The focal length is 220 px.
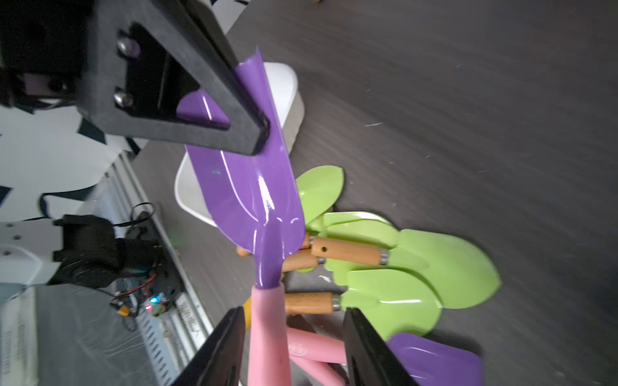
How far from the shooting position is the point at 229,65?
110 millimetres

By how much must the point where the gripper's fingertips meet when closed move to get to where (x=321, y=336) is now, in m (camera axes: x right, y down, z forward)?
(0.026, 0.097, 0.147)

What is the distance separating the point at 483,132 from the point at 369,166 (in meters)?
0.13

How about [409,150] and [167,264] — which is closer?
[409,150]

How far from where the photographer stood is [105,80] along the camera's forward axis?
0.10 meters

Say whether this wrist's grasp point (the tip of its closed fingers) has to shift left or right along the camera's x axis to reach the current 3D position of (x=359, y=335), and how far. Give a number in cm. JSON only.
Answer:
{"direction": "right", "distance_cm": 1.9}

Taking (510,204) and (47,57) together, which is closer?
(47,57)

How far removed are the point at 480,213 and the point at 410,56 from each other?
0.22 m

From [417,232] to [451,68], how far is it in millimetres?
212

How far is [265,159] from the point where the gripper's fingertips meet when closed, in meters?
0.07

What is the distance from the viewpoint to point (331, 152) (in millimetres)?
327

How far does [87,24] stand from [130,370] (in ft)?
1.65

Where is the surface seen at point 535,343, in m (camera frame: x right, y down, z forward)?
(0.219, 0.127, 0.198)

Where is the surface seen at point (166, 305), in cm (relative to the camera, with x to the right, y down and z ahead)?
(-22.5, 17.8, 37.3)

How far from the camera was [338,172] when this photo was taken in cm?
30.6

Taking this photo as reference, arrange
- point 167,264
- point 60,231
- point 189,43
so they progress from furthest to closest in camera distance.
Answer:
point 167,264 → point 60,231 → point 189,43

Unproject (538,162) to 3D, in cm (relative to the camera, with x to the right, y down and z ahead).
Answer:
(25.4, -3.2, 22.8)

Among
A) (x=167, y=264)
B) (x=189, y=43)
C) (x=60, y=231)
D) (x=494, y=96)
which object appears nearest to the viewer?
(x=189, y=43)

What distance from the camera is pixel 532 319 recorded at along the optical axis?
20.3 cm

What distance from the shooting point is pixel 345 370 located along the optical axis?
251 millimetres

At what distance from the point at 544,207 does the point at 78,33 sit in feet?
1.22

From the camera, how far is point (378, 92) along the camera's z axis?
0.32m

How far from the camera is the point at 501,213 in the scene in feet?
0.75

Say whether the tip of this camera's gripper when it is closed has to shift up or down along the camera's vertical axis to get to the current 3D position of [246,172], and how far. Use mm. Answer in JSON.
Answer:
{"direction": "up", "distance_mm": 61}

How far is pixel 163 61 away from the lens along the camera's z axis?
0.346 feet

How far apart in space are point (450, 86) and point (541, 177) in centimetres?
13.9

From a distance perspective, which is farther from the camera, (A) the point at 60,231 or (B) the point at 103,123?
(A) the point at 60,231
